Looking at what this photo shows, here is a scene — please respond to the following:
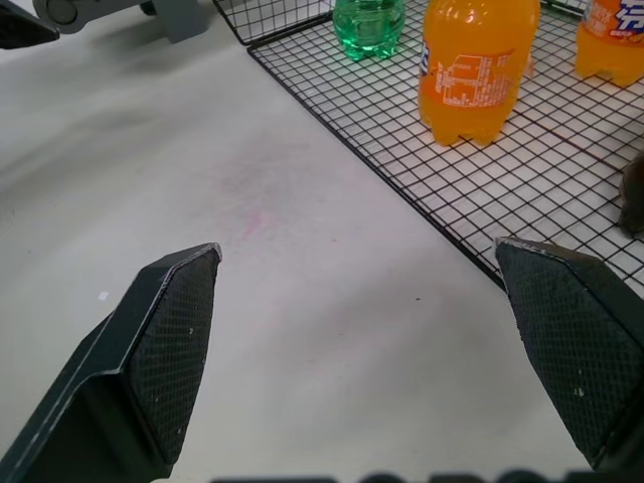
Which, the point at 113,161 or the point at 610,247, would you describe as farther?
the point at 113,161

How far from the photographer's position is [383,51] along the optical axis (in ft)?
1.121

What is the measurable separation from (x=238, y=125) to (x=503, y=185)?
197 millimetres

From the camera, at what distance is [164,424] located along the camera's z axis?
0.067m

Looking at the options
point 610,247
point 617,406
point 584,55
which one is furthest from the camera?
point 584,55

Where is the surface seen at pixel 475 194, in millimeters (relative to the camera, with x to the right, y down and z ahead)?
(96, -27, 236)

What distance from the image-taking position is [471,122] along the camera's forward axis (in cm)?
24.6

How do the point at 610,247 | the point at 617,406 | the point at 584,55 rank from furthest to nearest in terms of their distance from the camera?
1. the point at 584,55
2. the point at 610,247
3. the point at 617,406

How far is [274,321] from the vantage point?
19.7 centimetres

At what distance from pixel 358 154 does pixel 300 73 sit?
0.126 m

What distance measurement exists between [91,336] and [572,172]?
0.875ft

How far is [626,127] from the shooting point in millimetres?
258

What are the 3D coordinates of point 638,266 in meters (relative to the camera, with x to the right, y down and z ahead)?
(0.160, 0.013, 0.192)

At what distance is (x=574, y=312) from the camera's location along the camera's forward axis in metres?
0.072

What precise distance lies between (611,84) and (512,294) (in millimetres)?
289

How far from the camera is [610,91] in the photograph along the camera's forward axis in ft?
0.931

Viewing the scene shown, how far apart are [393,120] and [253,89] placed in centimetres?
12.9

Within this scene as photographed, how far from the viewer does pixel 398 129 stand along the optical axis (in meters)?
0.285

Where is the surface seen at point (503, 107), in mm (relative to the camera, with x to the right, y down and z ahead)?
(116, -82, 242)

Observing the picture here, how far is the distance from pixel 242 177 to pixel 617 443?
24.3 centimetres

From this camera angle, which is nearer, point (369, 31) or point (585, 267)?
point (585, 267)

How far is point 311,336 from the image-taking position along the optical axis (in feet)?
0.622
